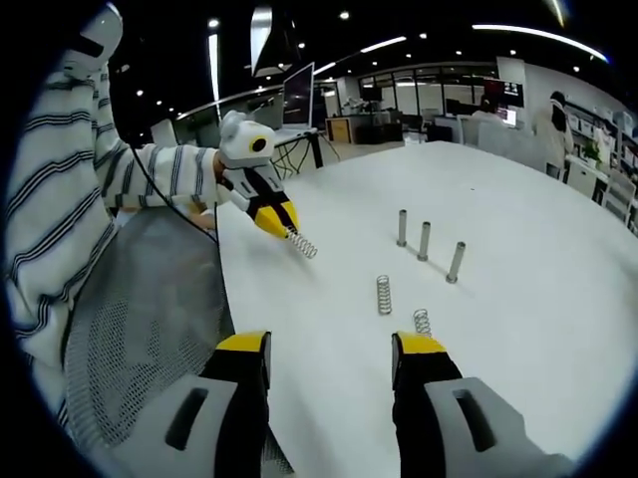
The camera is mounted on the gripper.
- How far away from the viewer does the spot at pixel column 345, row 369 sit? [mm] Leave out the unit.
= 178
- Who is nearer to the camera, the spot at pixel column 314, row 265 or the spot at pixel column 410, row 101?
= spot at pixel column 314, row 265
- the depth at the spot at pixel column 287, row 119? [mm] Leave out the unit.
= 794
